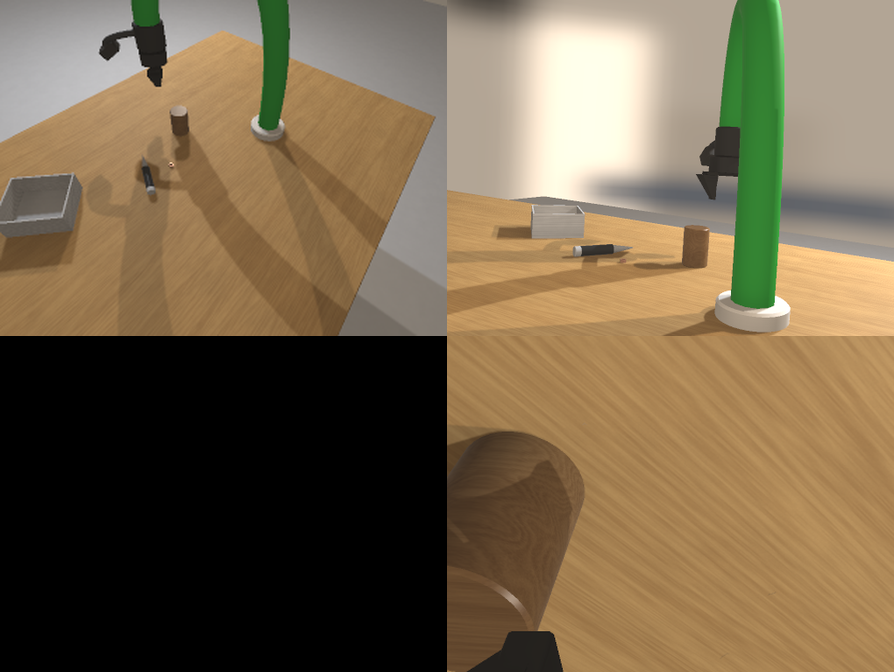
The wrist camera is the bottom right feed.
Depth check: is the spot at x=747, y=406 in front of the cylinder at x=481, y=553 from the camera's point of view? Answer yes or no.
no
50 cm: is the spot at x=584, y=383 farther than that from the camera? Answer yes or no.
no
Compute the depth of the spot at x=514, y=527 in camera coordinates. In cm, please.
18.0 cm
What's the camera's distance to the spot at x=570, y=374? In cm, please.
19.6 cm
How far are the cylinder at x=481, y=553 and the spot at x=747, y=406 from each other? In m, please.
0.091 m
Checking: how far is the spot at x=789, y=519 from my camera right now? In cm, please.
22.4 cm
